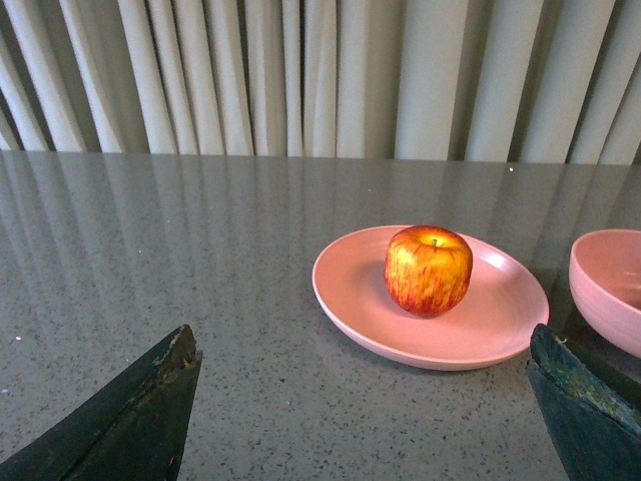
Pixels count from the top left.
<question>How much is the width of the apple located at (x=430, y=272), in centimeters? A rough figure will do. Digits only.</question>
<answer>7</answer>
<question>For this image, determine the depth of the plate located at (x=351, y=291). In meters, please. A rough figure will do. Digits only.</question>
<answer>0.36</answer>
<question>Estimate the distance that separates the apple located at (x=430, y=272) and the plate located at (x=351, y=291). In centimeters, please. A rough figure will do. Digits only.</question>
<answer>8</answer>
